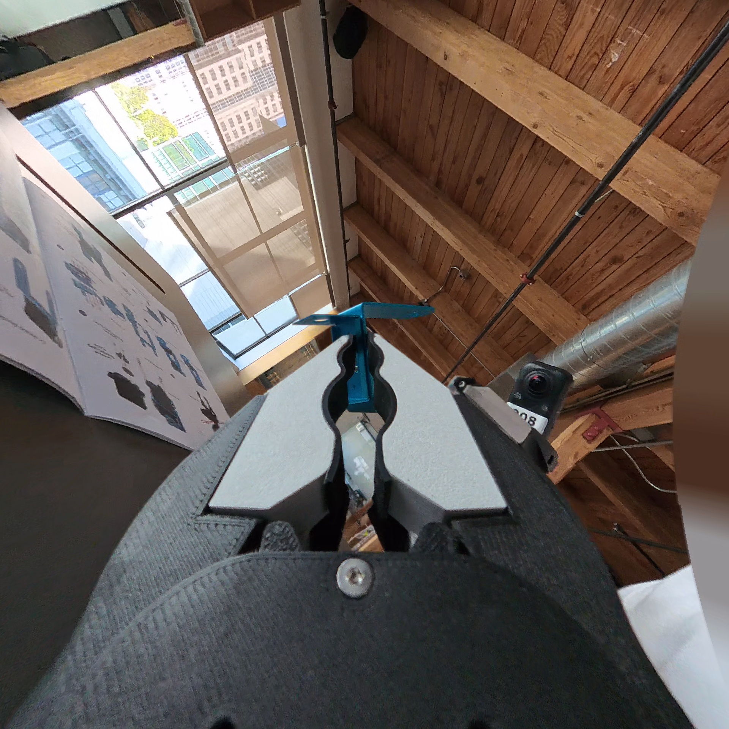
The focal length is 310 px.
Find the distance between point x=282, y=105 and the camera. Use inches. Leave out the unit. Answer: 124.9
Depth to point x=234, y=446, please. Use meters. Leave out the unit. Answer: 0.079
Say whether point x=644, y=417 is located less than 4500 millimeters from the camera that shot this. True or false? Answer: true
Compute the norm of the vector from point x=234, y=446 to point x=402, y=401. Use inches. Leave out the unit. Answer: 1.9
